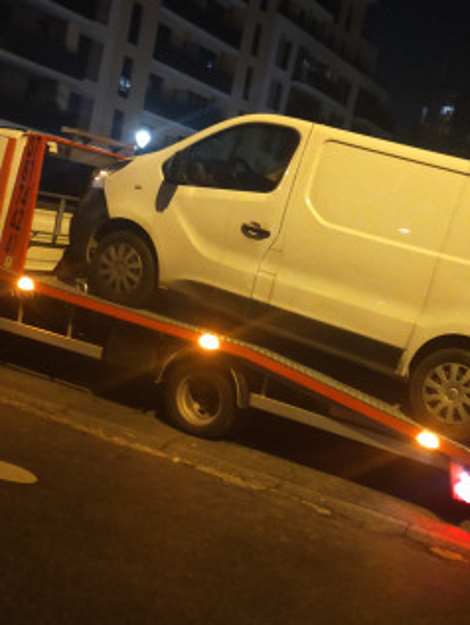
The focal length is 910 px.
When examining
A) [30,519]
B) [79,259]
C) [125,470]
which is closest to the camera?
[30,519]

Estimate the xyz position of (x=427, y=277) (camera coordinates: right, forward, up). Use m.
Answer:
(1.44, 6.74, 0.27)

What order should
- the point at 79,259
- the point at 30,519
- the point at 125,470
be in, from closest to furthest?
the point at 30,519, the point at 125,470, the point at 79,259

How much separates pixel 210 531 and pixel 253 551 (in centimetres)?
36

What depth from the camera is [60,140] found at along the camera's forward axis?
9114 millimetres

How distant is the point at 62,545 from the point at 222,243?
318 centimetres

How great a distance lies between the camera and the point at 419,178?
22.3 feet

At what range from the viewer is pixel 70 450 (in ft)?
23.5

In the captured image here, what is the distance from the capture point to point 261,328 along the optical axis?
7539 millimetres

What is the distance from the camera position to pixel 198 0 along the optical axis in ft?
162

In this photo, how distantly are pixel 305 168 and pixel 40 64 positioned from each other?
32.5 metres

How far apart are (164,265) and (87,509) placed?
2714 mm

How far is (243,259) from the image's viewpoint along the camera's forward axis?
755 centimetres

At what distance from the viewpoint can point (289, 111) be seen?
58.4 meters

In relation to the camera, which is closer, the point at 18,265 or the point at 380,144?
the point at 380,144

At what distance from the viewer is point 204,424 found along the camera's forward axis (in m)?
7.96

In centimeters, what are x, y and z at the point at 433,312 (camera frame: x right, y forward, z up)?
(148, 672, 0)

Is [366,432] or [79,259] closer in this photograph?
[366,432]

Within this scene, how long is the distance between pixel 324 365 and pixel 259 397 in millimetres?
610

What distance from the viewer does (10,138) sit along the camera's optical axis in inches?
356

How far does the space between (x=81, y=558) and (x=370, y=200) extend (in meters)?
3.47

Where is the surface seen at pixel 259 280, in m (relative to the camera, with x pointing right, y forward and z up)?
(0.21, 7.48, 0.26)

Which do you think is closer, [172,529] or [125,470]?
[172,529]
